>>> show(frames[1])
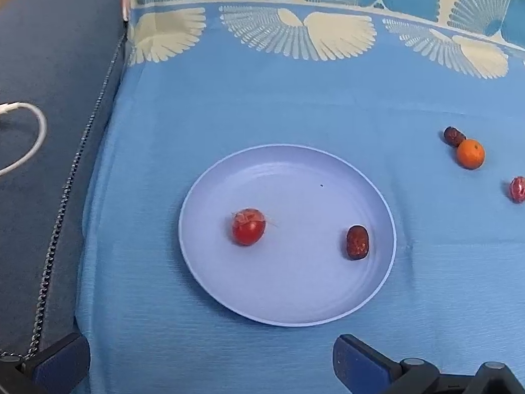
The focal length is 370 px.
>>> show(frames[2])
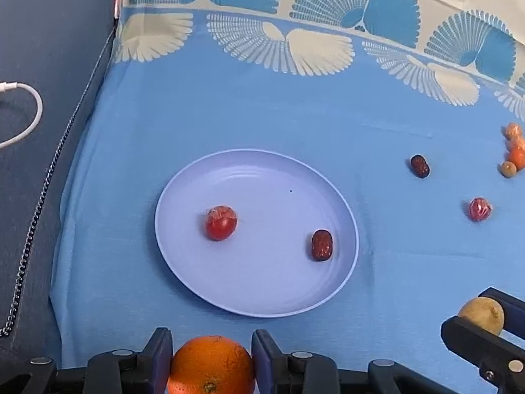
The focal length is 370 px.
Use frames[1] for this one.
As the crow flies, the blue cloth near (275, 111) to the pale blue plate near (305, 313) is 27.5 centimeters.
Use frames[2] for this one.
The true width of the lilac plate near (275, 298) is 20.4 centimeters.
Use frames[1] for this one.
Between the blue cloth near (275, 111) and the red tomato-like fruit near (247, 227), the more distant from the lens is the blue cloth.
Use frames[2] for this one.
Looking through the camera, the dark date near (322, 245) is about 36.0 centimeters away.
